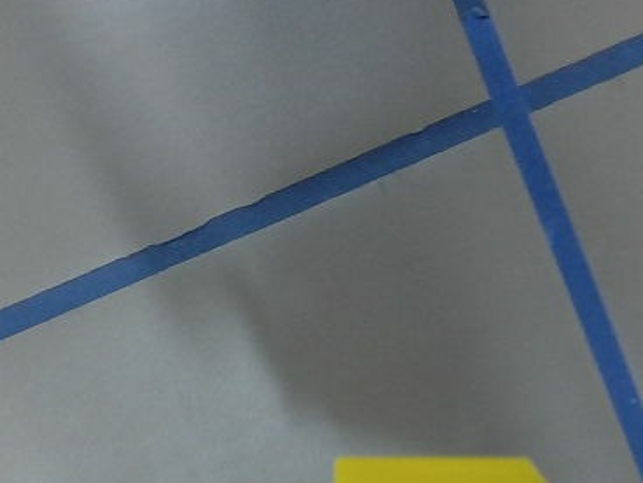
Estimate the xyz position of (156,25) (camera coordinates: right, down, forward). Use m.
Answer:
(-0.051, -0.067, 0.258)

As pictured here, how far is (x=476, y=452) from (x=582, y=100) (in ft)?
0.384

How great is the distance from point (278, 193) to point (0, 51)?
0.097m

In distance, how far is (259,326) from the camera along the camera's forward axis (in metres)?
0.259

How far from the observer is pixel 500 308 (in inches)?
10.19

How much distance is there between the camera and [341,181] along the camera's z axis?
0.258 meters

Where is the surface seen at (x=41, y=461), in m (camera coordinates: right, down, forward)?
(-0.091, 0.071, 0.260)

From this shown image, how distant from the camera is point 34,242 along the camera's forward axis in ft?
0.850

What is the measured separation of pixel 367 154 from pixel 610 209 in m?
0.079

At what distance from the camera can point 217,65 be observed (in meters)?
0.258

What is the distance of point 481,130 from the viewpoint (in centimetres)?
25.8

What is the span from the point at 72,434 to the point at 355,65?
0.149m

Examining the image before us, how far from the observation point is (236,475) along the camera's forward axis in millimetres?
260

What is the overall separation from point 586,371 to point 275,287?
104 millimetres

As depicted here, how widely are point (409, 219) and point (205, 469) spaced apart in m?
0.105

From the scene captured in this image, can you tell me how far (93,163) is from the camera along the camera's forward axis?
0.849ft

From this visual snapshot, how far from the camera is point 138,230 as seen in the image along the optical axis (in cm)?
25.9

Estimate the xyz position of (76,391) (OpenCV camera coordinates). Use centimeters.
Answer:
(-7.9, 4.8, 25.9)
